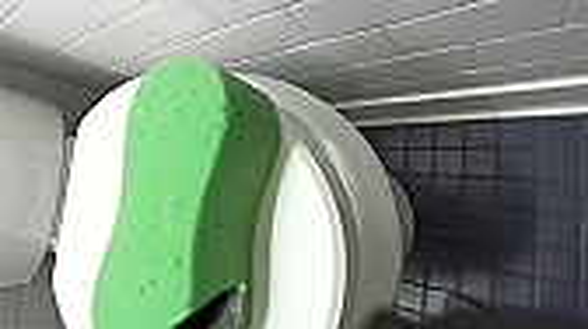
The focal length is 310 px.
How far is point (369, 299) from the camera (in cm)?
22.6
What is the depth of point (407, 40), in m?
0.360
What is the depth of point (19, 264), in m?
0.515
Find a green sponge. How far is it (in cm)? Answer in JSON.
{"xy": [204, 141], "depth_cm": 19.8}
